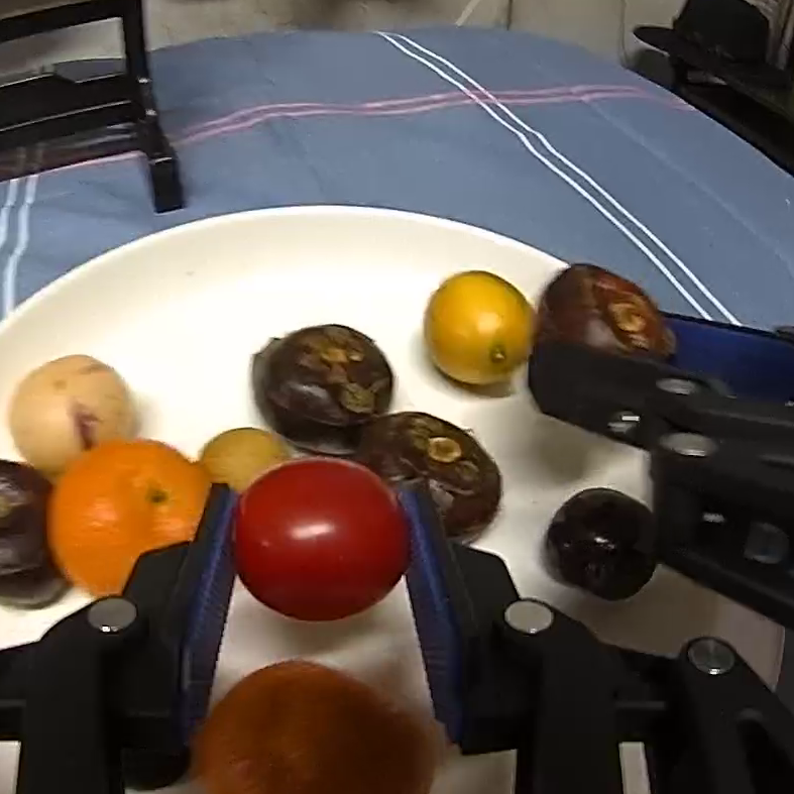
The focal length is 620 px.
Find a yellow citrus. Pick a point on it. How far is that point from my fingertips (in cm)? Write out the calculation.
Where the fingertips would meet: pixel (314, 502), depth ≈ 13.1 cm
Yellow citrus: pixel (476, 327), depth ≈ 19.3 cm
Forward = object depth - fingertip depth = 19.3 - 13.1 = 6.2 cm
Right of the fingertips ≈ 5.1 cm
Down from the fingertips ≈ -3.9 cm
Straight-line distance = sqrt(forward^2 + right^2 + down^2) = sqrt(6.2^2 + 5.1^2 + (-3.9)^2) = 8.9 cm
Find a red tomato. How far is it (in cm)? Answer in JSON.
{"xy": [320, 551], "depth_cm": 9.7}
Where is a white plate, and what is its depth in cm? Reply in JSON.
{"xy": [136, 276], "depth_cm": 22.6}
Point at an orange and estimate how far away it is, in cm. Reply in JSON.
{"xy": [313, 761], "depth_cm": 8.9}
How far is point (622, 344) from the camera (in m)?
0.139
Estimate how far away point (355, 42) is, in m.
0.483
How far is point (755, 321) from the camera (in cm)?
23.2
